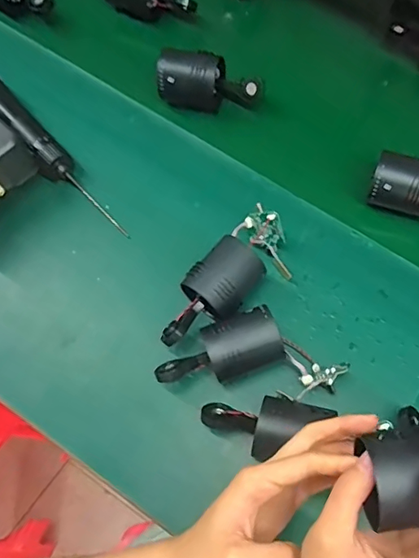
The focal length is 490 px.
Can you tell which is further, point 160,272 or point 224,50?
point 224,50

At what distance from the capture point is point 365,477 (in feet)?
0.825

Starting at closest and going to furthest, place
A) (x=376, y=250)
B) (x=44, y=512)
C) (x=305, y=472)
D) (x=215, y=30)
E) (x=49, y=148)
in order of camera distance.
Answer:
1. (x=305, y=472)
2. (x=376, y=250)
3. (x=49, y=148)
4. (x=215, y=30)
5. (x=44, y=512)

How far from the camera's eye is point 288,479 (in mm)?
283

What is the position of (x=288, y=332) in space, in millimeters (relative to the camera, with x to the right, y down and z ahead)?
(79, 53, 478)

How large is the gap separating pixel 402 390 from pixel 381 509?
22.5 cm

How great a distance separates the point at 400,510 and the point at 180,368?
24.1 centimetres

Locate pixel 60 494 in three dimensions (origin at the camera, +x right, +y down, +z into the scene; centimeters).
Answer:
(-35.6, 52.3, 118.7)

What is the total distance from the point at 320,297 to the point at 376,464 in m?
0.263

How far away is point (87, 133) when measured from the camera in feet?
2.053

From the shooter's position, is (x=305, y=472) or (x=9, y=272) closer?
(x=305, y=472)

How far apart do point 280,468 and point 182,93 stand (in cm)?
45.1

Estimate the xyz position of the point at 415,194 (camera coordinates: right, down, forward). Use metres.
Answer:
(0.207, -0.083, 0.489)

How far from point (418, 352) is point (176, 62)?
402 mm

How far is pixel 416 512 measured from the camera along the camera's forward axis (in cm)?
24.1

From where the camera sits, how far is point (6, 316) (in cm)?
52.5

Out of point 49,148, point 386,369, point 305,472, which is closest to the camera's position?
point 305,472

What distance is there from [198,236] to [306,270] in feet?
0.396

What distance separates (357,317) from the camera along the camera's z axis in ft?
1.579

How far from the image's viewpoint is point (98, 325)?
1.661 ft

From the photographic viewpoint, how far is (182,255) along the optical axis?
1.743 feet

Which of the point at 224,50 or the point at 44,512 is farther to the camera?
the point at 44,512

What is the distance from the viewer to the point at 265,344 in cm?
42.7
